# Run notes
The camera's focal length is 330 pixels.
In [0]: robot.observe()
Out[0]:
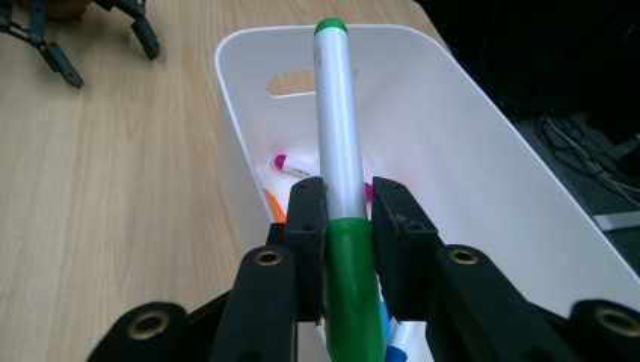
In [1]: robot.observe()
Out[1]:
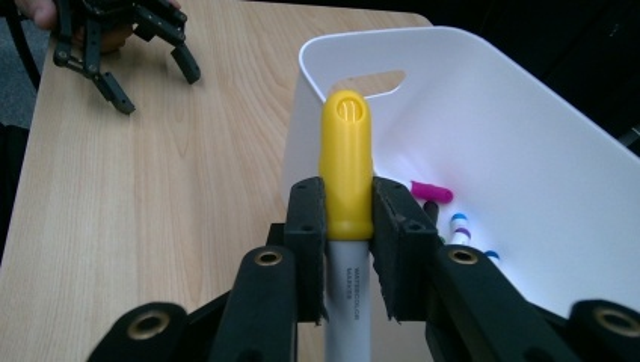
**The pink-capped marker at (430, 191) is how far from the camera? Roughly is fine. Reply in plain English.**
Estimated at 13 in.

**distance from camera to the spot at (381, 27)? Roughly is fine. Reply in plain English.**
Looks like 23 in.

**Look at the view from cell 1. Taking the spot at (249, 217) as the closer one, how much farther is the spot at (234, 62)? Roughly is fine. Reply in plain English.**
Around 5 in deeper.

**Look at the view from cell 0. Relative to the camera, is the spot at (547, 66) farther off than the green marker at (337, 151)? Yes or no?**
yes

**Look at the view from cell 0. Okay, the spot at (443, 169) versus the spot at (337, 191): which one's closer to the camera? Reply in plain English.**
Looks like the spot at (337, 191).

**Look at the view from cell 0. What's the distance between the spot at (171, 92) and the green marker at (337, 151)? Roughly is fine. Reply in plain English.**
Looks like 12 in.

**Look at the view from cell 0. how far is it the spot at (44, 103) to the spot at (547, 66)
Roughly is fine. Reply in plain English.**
Close to 66 in.

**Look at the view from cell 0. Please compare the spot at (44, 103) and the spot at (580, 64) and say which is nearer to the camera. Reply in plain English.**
The spot at (44, 103).

